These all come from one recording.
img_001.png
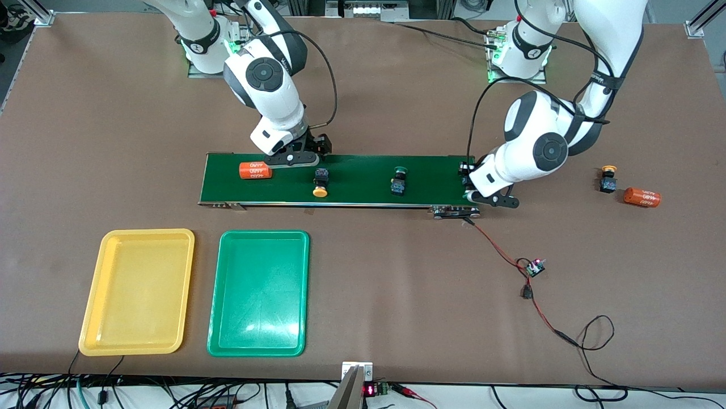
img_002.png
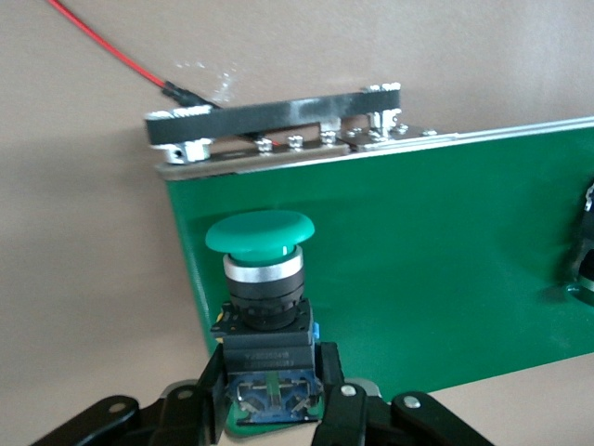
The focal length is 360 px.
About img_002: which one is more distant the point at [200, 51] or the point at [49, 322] the point at [49, 322]
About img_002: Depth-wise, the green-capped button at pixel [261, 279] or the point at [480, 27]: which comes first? the green-capped button at pixel [261, 279]
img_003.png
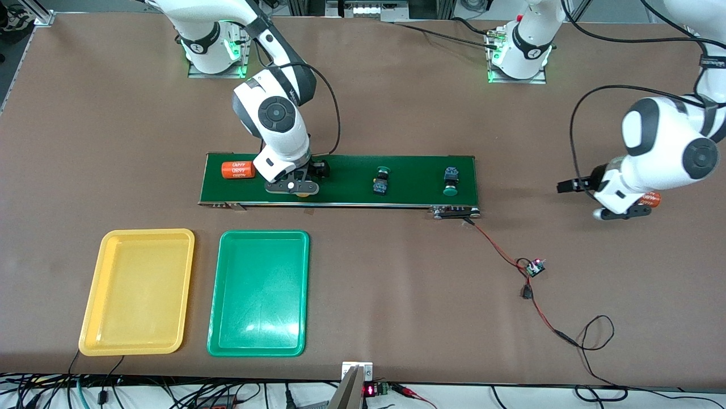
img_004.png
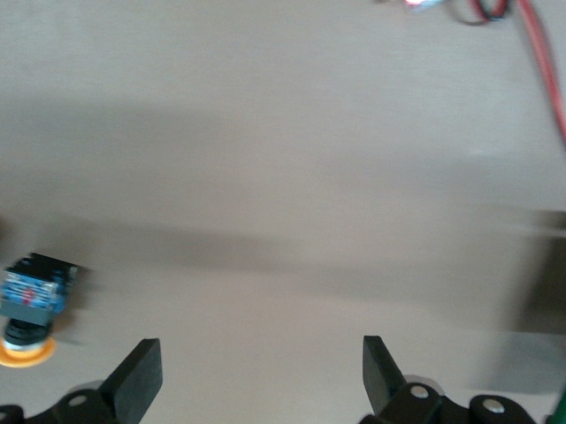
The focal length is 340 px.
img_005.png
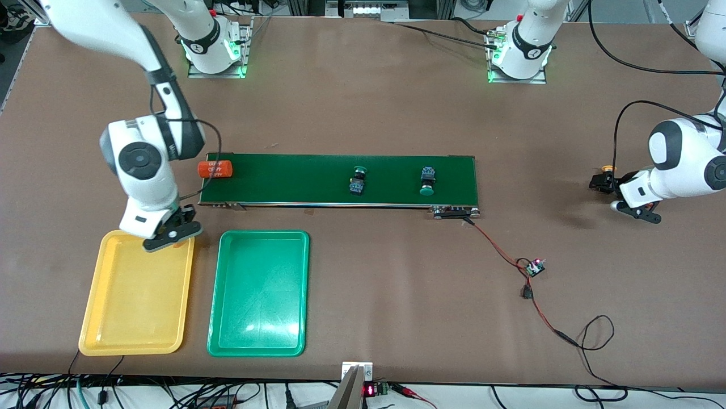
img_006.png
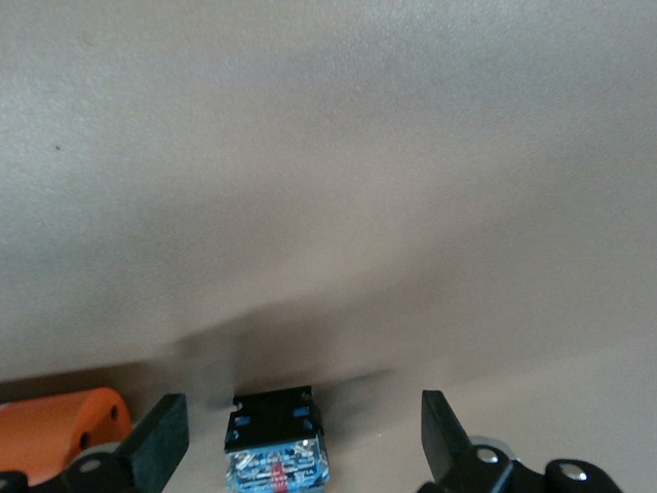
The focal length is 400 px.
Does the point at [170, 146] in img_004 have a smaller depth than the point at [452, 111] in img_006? no
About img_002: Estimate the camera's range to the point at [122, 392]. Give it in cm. 25.9 cm
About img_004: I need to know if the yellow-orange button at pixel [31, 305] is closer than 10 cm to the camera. no
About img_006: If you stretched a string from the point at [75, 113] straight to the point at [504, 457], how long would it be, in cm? 15.6 cm
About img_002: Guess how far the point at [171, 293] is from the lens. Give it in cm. 23.9 cm
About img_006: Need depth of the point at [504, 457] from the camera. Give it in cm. 10.3 cm
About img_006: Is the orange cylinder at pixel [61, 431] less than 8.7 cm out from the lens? no
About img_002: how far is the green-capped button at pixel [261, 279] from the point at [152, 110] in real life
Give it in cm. 13.1 cm
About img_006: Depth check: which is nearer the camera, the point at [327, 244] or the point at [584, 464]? the point at [584, 464]
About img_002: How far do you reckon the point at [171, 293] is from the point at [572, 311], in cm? 25.4 cm
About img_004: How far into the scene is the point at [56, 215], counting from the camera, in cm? 25.3 cm
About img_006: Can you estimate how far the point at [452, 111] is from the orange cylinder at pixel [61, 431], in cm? 16.4 cm
